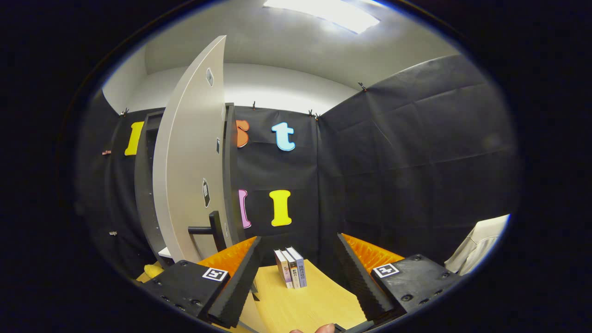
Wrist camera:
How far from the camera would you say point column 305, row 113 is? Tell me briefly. Somewhere near 128.1 cm.
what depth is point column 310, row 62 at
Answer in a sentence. I'd say 142.9 cm.
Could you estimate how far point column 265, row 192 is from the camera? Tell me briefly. Depth: 95.5 cm.
